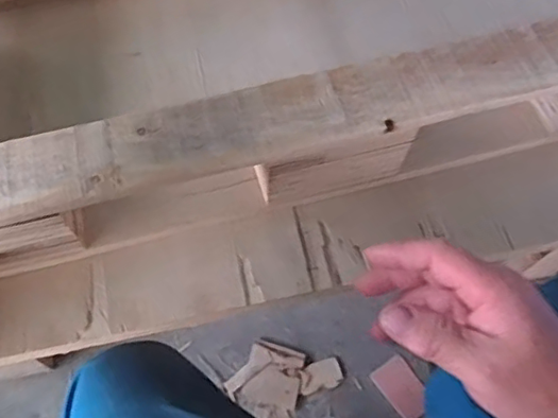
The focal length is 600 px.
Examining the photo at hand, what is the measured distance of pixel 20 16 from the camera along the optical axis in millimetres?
590

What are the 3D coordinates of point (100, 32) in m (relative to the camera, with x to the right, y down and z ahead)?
(-0.188, -0.186, 0.592)

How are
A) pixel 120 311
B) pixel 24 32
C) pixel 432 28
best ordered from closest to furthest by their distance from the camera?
pixel 120 311, pixel 24 32, pixel 432 28

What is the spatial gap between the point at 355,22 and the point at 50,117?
33.2cm

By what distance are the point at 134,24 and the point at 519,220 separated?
1.346ft

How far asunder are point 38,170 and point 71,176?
25mm

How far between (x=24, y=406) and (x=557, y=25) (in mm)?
1018

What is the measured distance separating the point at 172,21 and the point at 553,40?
35.4cm

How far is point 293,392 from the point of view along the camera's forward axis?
1.103 metres

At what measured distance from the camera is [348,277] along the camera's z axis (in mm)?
529

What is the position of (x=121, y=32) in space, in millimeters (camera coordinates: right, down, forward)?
(-165, -186, 594)

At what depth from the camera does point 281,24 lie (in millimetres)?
611

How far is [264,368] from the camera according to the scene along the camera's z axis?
3.622ft

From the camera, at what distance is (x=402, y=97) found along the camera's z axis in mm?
459

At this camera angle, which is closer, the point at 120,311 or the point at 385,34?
the point at 120,311

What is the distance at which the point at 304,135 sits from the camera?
0.440 m

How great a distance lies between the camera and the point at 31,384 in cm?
109.4

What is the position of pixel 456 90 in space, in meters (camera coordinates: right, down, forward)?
(0.133, -0.093, 0.466)

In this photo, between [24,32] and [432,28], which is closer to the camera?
[24,32]

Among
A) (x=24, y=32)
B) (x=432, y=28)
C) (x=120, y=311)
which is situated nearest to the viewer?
(x=120, y=311)

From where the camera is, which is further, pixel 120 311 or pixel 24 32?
pixel 24 32

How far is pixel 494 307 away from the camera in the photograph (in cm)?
37.8

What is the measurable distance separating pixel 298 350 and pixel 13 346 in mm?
702
